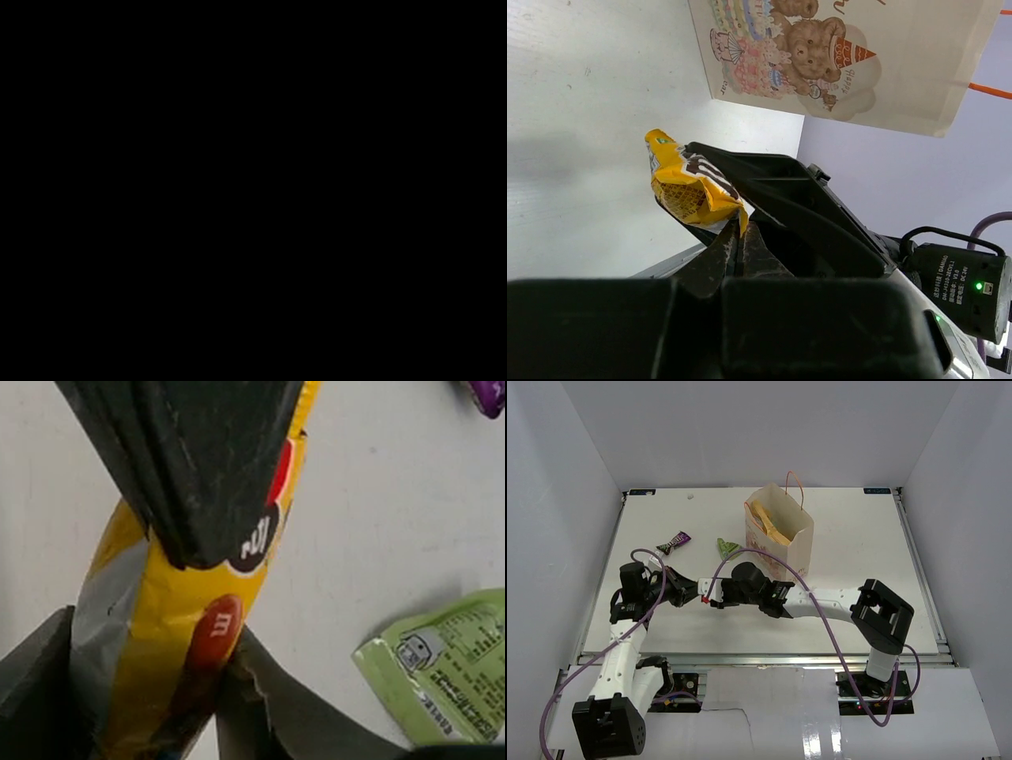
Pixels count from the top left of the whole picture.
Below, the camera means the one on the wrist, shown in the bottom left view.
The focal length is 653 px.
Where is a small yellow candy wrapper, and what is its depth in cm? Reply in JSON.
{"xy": [158, 696], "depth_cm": 11.3}
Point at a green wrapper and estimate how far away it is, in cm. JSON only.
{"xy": [445, 666], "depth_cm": 32.6}
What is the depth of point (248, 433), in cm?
8.5
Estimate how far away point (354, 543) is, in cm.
33.6
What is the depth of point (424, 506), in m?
0.36
